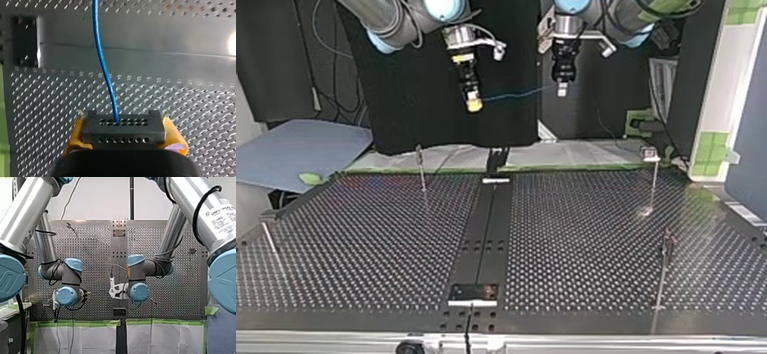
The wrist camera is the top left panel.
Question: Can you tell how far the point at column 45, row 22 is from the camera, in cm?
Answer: 45.5 centimeters

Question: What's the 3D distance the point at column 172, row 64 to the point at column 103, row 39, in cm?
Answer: 14.4 centimeters

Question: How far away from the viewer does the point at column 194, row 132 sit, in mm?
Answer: 474 millimeters

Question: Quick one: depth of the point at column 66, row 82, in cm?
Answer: 48.2 centimeters

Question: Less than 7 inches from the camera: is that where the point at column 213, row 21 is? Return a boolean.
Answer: false

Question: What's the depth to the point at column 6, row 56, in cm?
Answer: 48.3 centimeters

